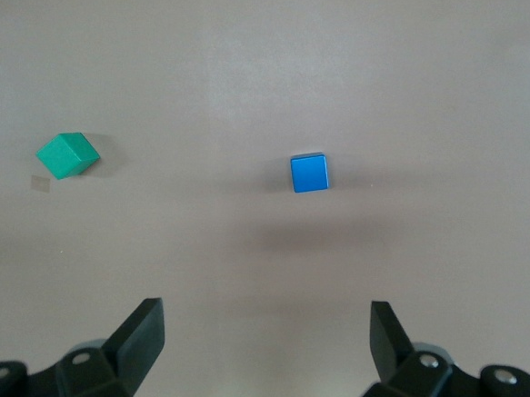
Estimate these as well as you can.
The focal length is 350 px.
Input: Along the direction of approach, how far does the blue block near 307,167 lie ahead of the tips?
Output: 34.2 cm
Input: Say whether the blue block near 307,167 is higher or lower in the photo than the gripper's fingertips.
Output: Higher
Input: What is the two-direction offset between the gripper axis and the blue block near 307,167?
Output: Right 3.4 cm, up 3.9 cm
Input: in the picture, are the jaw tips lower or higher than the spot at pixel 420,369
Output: Higher
